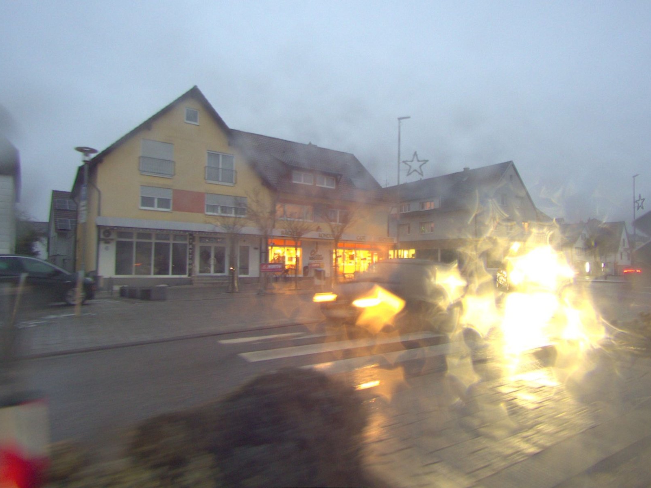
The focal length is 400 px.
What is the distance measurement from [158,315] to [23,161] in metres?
20.0

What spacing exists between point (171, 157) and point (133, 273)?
754 centimetres

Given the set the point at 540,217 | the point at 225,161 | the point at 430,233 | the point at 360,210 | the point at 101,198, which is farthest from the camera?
the point at 540,217

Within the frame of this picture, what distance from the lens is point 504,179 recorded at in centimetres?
4572

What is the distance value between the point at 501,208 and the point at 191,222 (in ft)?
114

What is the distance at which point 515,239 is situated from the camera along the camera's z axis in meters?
47.0

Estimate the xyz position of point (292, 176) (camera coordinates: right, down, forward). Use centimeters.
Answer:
(-261, -517, 3190)

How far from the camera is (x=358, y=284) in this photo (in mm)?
7868

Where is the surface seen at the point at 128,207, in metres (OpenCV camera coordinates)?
(-12.04, -2.14, 24.31)

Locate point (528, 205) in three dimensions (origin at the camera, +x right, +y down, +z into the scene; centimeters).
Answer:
(2429, -442, 4827)

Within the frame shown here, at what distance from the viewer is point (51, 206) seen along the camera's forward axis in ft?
165

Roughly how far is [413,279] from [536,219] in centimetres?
4986

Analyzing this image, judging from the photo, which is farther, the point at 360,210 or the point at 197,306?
the point at 360,210

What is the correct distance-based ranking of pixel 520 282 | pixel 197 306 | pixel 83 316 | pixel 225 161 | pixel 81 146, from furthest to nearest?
pixel 225 161
pixel 520 282
pixel 81 146
pixel 197 306
pixel 83 316

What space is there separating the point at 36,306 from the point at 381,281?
8742 mm

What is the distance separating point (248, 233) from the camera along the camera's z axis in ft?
94.5

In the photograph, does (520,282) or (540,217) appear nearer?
(520,282)

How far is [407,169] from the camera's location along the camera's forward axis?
20.2 meters

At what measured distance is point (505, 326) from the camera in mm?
8206

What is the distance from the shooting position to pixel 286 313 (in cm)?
929

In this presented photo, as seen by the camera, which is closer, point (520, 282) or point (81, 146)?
point (81, 146)

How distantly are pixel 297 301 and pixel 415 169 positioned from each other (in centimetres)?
1142

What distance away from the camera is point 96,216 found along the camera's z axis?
72.9 ft
